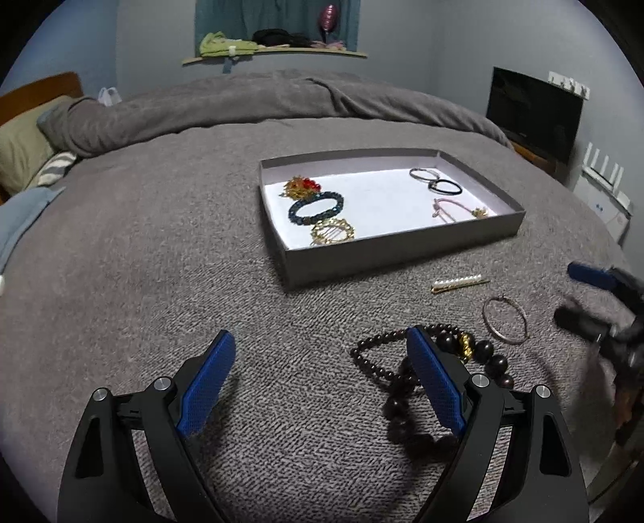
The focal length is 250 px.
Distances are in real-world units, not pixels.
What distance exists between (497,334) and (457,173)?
27.8cm

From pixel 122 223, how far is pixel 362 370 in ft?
1.056

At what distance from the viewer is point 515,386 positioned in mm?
110

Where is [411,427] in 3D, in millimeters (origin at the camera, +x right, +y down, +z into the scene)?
(47, 85, 104)

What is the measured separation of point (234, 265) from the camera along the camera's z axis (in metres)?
0.199

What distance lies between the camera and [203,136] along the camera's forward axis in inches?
19.64

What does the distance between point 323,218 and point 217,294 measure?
0.412 feet

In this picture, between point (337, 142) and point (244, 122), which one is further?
point (244, 122)

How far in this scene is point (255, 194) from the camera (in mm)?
286

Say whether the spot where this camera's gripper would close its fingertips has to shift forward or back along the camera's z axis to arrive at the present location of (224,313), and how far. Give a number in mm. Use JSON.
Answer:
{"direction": "forward", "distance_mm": 33}

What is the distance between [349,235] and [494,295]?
0.143 metres

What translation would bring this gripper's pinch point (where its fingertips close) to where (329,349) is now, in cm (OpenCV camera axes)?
(0.4, 1.6, 1.4)

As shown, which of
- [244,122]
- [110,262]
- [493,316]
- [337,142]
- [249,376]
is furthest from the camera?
[244,122]

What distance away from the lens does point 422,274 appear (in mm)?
189

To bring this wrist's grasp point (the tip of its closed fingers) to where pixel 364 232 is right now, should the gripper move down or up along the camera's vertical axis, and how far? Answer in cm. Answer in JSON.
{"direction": "up", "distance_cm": 6.7}

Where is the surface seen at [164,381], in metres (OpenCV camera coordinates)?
(-0.055, 0.040, 0.067)

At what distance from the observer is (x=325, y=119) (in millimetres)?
601

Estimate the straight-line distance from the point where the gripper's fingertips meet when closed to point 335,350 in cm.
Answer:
2.3

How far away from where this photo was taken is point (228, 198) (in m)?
0.278

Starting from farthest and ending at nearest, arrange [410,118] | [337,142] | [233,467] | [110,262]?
[410,118], [337,142], [110,262], [233,467]

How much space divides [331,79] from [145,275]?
1155 mm

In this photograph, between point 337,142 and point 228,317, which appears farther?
point 337,142

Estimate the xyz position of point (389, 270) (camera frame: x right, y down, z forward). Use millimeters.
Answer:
(54, 4, 193)

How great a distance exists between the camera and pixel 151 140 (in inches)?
20.78

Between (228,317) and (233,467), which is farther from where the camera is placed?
(228,317)

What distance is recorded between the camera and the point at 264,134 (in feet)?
1.590

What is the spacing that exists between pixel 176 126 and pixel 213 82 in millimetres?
522
